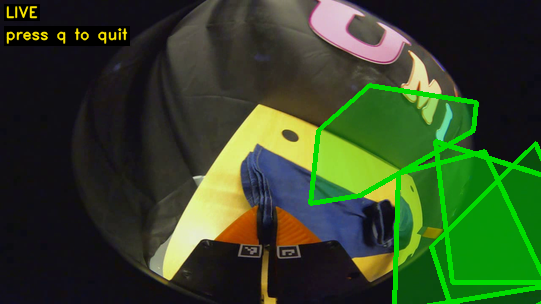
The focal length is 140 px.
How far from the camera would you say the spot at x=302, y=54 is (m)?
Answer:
0.269
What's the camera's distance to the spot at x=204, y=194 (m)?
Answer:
0.206
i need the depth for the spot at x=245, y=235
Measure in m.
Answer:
0.082
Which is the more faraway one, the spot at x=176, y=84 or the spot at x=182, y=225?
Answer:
spot at x=176, y=84
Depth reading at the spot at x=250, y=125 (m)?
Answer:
0.374
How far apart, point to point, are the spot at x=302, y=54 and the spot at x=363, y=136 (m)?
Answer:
0.387
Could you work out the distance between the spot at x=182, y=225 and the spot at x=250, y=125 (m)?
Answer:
0.323
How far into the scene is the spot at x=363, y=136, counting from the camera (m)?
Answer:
0.423
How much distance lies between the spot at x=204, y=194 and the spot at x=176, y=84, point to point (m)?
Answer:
0.502
